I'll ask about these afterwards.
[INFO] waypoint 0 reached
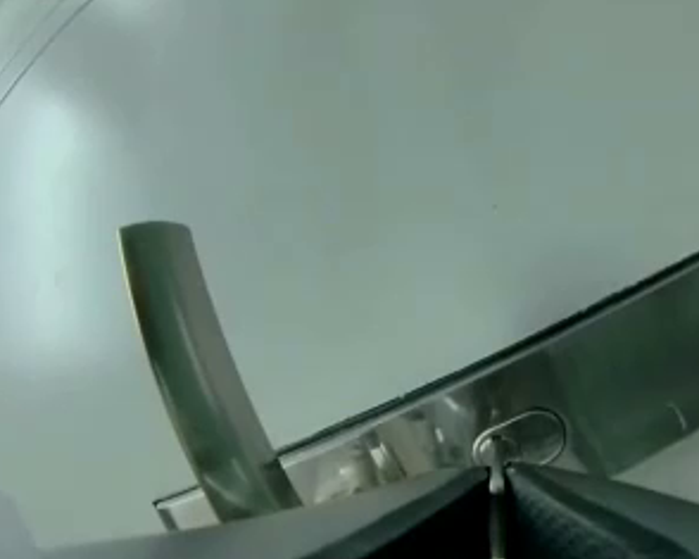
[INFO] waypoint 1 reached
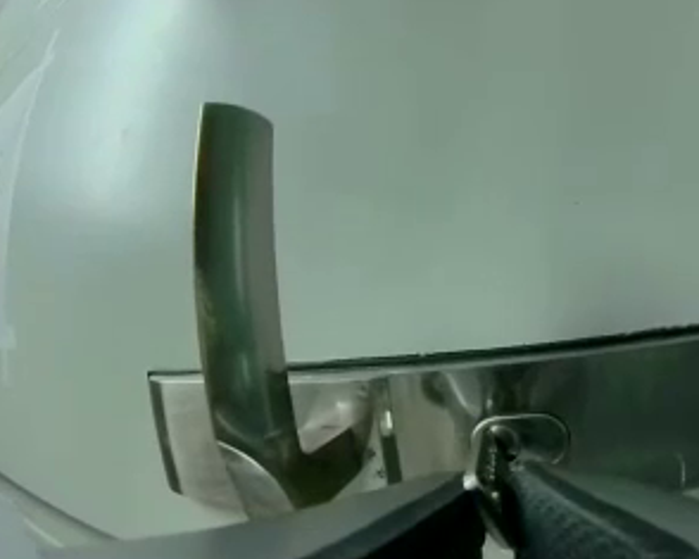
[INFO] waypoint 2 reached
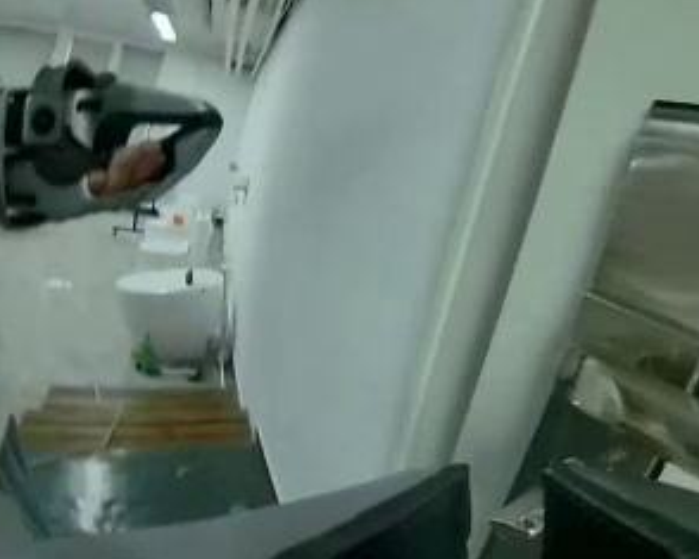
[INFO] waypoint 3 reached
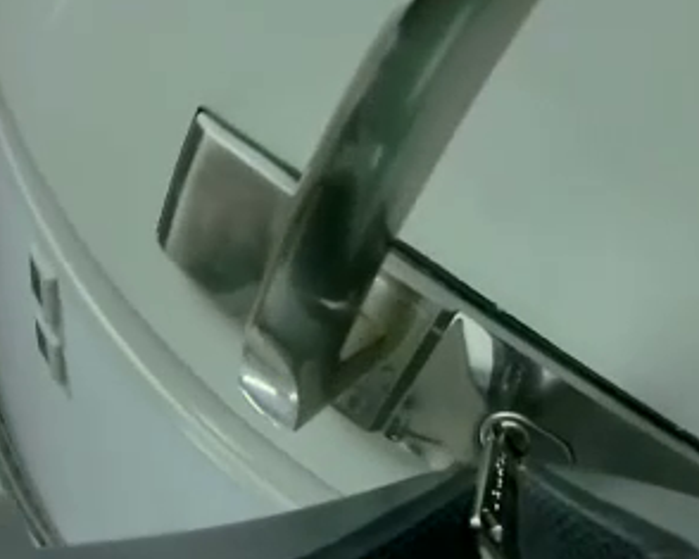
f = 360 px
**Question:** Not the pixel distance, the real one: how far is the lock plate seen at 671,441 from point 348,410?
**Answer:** 5.4 in

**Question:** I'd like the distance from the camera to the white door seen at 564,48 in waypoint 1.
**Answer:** 5.5 in

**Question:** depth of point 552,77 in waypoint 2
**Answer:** 8.6 in

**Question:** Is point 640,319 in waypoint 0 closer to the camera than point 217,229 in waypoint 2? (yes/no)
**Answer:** yes

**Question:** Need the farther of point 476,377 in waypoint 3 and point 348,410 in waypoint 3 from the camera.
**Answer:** point 348,410 in waypoint 3

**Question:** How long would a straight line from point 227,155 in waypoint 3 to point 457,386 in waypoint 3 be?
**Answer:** 5.6 in

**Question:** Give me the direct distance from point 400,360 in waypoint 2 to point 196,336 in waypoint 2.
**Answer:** 77.5 in

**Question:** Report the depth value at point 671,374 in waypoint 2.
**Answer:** 4.3 in

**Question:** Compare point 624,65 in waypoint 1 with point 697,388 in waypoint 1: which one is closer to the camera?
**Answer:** point 697,388 in waypoint 1

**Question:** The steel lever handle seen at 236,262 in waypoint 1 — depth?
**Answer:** 4.8 in

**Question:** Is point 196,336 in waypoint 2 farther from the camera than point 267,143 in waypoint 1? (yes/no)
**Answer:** yes

